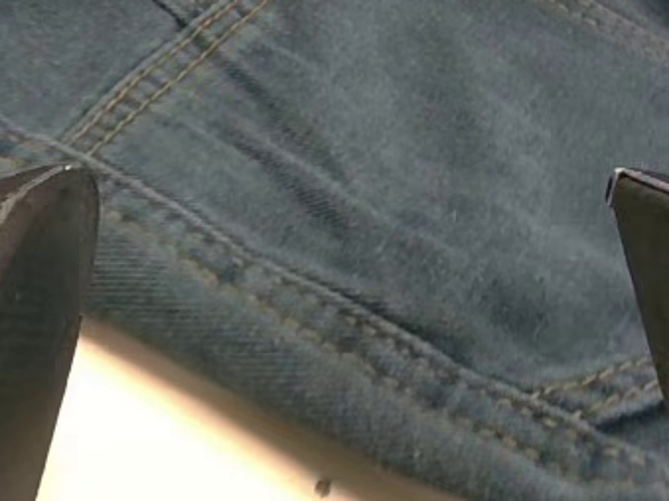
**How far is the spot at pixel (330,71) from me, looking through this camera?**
181 mm

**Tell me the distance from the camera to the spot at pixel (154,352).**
157 mm

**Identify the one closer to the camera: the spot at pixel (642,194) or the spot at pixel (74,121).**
the spot at pixel (642,194)

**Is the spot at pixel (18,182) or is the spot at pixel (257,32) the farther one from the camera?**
the spot at pixel (257,32)

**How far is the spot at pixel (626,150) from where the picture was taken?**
202 mm

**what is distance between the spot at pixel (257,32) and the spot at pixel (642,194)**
109 mm

